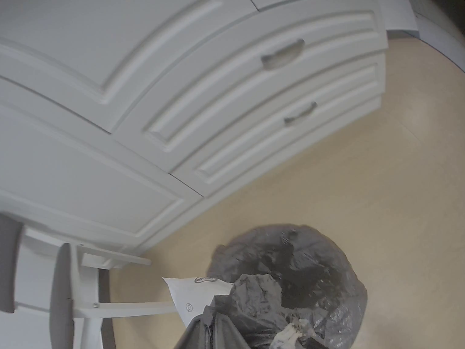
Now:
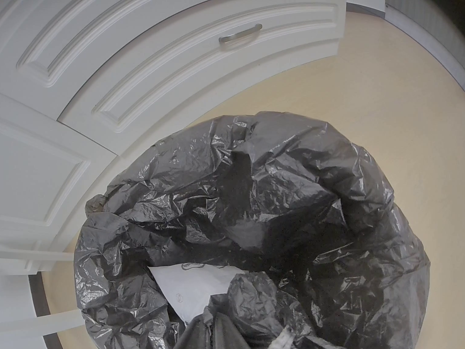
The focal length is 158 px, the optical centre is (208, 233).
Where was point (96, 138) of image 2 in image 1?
[192, 185]
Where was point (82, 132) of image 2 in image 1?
[183, 181]
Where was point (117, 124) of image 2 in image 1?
[208, 178]
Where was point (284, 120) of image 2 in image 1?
[310, 235]
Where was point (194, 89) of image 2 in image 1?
[264, 155]
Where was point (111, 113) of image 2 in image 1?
[205, 171]
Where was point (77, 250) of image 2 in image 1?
[212, 270]
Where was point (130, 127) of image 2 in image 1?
[216, 180]
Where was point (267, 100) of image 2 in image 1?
[318, 163]
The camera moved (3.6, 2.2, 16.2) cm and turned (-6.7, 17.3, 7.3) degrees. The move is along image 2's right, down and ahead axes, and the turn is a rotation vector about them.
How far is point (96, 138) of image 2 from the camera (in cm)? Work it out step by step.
Same point in image 1: (192, 185)
Lens distortion: too large to triangulate
Estimated depth ~ 27.7 cm
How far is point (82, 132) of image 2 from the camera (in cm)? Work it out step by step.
Same point in image 1: (183, 181)
Lens distortion: too large to triangulate
Estimated depth ~ 24.4 cm
